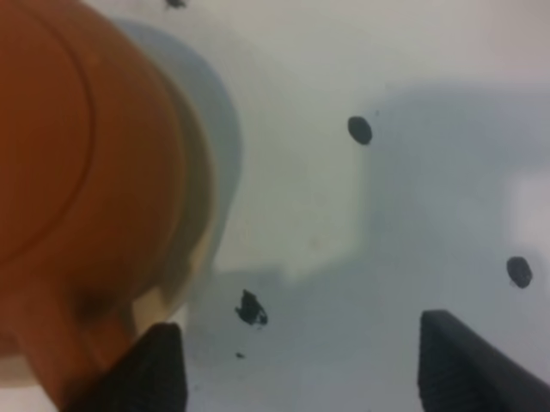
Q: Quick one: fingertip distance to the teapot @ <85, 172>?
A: approx. 5.9 centimetres
